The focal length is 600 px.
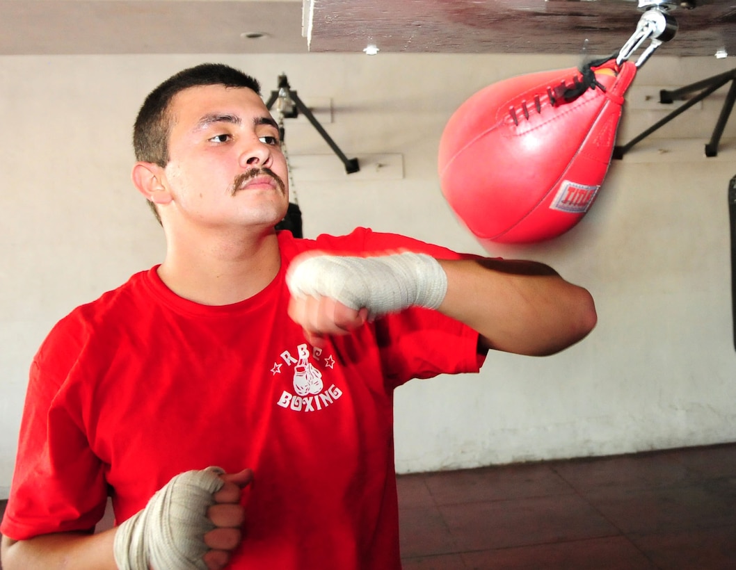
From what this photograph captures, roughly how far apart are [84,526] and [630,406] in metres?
3.11

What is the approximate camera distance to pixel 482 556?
2.46 meters

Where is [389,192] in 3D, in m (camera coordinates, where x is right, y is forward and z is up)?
(0.12, 3.16, 0.49)

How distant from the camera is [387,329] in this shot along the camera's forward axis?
3.67 ft

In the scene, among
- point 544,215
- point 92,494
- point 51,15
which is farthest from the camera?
point 51,15

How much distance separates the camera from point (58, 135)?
9.89ft

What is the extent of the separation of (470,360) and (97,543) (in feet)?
2.16

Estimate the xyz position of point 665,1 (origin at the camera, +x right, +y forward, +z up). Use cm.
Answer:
(44, 89, 42)

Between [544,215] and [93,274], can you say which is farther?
[93,274]

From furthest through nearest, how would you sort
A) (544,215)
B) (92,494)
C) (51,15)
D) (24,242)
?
(24,242)
(51,15)
(544,215)
(92,494)

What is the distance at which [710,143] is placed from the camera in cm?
320

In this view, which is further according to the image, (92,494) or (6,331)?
(6,331)

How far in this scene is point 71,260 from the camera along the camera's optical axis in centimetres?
306

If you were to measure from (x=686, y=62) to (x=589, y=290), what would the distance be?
4.53ft

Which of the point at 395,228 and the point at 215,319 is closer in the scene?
the point at 215,319

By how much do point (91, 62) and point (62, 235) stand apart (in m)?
0.87

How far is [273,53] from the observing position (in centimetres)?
305

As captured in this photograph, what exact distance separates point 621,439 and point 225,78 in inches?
121

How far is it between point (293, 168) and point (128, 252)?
3.10 feet

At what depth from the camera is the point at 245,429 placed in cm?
99

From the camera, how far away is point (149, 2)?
239 centimetres

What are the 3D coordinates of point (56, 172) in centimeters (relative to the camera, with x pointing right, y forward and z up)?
(-157, 302, 57)

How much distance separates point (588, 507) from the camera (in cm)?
279
